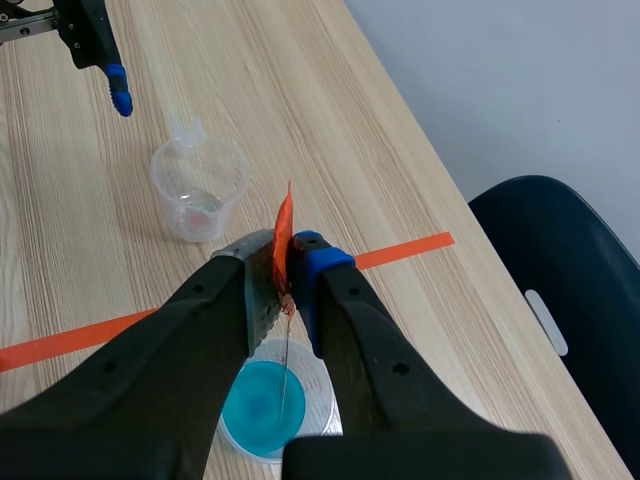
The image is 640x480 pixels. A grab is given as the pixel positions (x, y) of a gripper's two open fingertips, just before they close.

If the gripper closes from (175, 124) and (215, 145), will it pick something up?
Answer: No

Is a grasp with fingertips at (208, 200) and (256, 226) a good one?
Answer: Yes

